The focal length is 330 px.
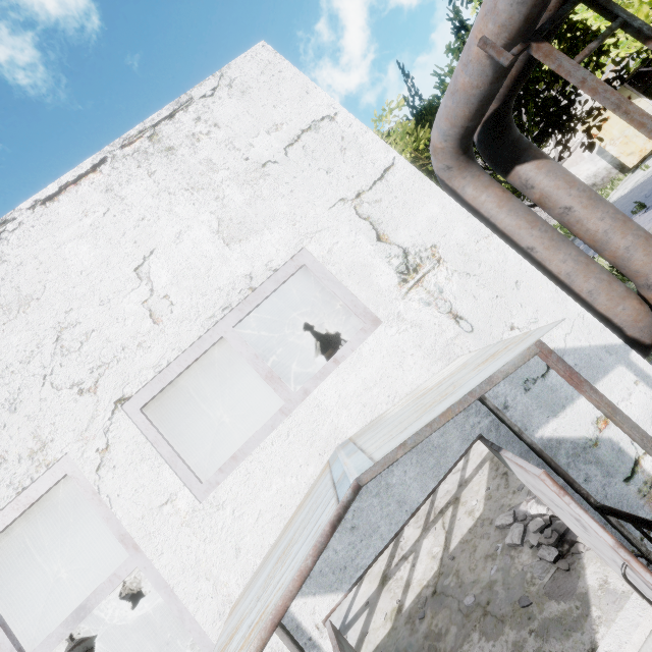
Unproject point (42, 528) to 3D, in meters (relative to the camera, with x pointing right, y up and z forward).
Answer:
(-8.61, -6.14, 9.89)

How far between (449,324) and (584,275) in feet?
7.70

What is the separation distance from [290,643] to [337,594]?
54 cm

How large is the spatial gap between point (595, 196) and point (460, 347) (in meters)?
3.40

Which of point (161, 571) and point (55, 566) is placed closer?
point (161, 571)

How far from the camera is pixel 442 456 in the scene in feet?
11.3

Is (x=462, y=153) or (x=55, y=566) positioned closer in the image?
(x=462, y=153)

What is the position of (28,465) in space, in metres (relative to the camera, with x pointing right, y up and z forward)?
(-3.02, -1.41, 3.30)

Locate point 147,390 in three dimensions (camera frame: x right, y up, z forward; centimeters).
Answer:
(-195, -70, 355)

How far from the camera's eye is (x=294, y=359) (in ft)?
71.8

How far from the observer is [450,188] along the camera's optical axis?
4988 millimetres

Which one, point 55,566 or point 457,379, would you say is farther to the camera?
point 55,566

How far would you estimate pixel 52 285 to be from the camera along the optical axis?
12.3 ft

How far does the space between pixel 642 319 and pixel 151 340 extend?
6.26m

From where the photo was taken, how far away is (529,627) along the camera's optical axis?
3916mm

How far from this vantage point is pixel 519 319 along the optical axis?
3.84 m

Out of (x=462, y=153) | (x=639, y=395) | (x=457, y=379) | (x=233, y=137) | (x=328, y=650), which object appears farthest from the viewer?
(x=462, y=153)

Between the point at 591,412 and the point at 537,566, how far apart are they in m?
2.47

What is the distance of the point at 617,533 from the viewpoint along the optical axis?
3.32 metres

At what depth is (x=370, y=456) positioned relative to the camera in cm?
209

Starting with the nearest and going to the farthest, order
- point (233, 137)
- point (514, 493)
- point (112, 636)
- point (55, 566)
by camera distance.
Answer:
point (233, 137) < point (514, 493) < point (112, 636) < point (55, 566)

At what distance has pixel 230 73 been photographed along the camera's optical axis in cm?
459

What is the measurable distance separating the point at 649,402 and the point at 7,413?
274 inches
